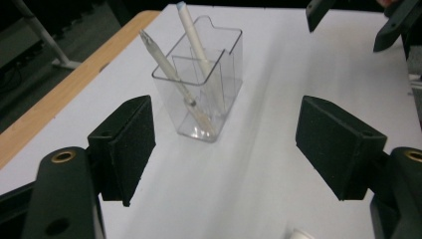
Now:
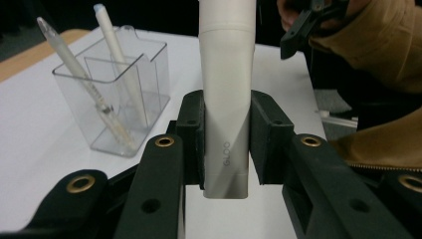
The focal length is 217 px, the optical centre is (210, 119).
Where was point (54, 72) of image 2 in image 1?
[153, 75]
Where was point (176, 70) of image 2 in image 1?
[245, 49]
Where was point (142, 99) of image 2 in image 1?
[222, 90]
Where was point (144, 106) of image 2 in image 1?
[223, 96]
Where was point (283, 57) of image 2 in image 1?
[377, 49]
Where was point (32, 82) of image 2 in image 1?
[122, 69]
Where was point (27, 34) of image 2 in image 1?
[99, 11]
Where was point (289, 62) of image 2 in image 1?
[375, 30]
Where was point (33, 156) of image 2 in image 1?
hidden
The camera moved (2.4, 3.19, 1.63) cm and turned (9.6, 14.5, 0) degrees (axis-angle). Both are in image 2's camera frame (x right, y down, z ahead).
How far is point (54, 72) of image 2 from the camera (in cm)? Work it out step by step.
Match in image 1: (153, 75)
Lens distortion: small
Without the rotation = (153, 75) rotated by (-9.6, -14.5, 0) degrees = (91, 109)
Shift in x = 91 − 54 = 37 px
Pixels from centre = 91 − 210 = -119 px
Depth = (focal length × move right − pixels from centre × move ahead) / shift = (217 × 2.4 − (-119) × 1.63) / 37 = (520.8 − (-193.97)) / 37 = 714.77 / 37 = 19.3 cm
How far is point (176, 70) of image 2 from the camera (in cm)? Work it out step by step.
Match in image 1: (245, 49)
Lens distortion: small
Without the rotation = (245, 49) rotated by (-9.6, -14.5, 0) degrees = (189, 88)
Shift in y = 88 − 70 = 18 px
Pixels from centre = 88 − 119 = -31 px
Depth = (focal length × move down − pixels from centre × move ahead) / shift = (217 × 3.19 − (-31) × 1.63) / 18 = (692.23 − (-50.53)) / 18 = 742.76 / 18 = 41.3 cm
